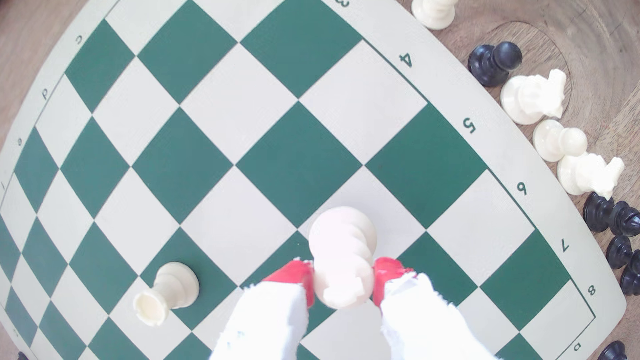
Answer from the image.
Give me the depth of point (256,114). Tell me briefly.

165 mm, roughly.

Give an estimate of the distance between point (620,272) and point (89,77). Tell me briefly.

My estimate is 302 mm.

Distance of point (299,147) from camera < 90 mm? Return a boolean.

False

